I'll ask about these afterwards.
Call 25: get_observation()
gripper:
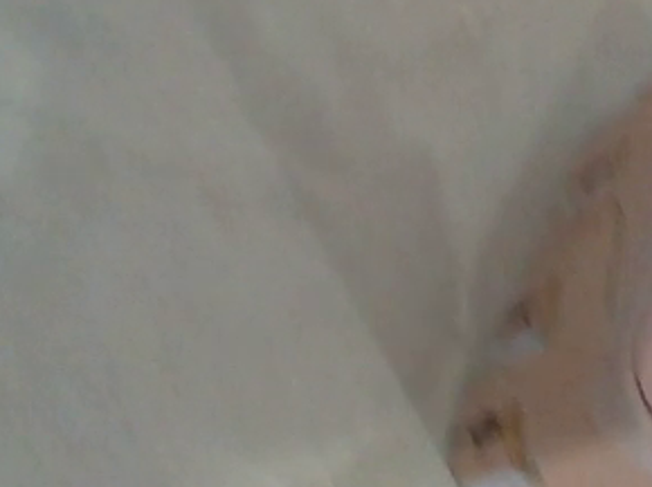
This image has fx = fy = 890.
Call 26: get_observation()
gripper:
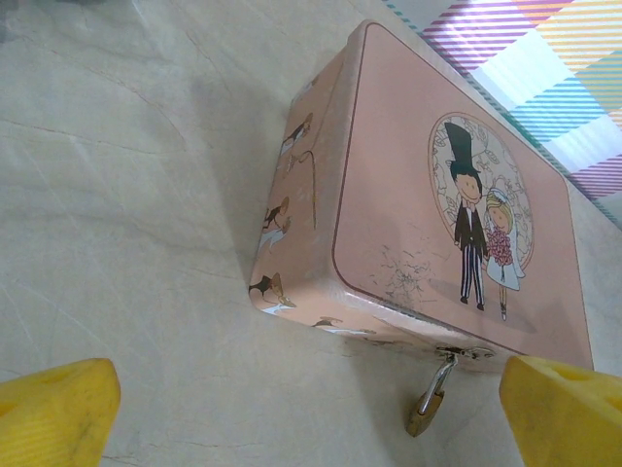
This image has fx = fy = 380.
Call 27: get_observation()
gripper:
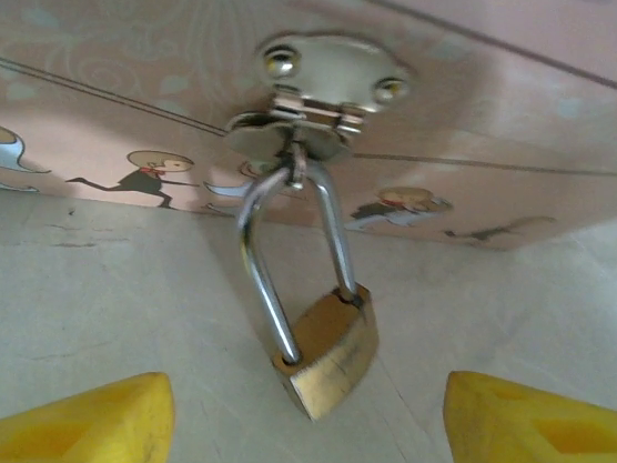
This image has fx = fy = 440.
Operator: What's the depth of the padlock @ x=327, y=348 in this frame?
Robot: Around 10.2 centimetres.
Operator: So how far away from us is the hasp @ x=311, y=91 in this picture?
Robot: Around 6.3 centimetres.
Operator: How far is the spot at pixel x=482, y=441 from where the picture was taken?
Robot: Around 7.6 centimetres.
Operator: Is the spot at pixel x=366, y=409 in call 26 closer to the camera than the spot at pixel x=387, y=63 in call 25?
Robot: Yes.
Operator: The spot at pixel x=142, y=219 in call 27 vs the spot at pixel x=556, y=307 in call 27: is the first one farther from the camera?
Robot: No.
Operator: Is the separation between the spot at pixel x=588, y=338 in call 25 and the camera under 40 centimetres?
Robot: Yes.
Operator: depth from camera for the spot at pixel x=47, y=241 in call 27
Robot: Around 10.7 centimetres.
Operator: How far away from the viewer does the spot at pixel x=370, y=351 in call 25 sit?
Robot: Around 27.0 centimetres.
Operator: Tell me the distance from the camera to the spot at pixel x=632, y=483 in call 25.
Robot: Around 20.4 centimetres.
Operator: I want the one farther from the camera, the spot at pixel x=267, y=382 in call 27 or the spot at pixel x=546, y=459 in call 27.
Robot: The spot at pixel x=267, y=382 in call 27.
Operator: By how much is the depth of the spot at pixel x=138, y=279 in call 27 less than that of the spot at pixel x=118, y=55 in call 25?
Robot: 16.2 centimetres.
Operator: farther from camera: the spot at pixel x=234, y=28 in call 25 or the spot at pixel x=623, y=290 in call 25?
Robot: The spot at pixel x=234, y=28 in call 25.
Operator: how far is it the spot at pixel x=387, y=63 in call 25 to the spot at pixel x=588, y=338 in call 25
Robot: Around 13.8 centimetres.
